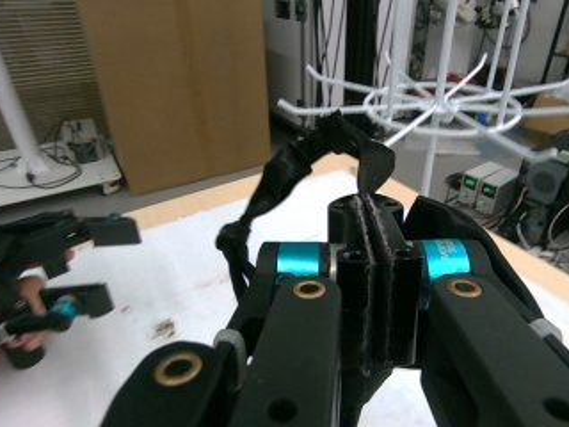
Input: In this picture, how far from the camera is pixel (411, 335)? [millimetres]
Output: 79 millimetres
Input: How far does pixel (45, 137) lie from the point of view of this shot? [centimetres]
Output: 211.4 centimetres
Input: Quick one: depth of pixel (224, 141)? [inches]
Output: 79.5 inches
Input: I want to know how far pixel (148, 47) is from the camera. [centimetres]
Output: 166.1 centimetres
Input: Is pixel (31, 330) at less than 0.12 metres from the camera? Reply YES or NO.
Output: NO
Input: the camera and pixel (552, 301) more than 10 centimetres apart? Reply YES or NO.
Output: YES
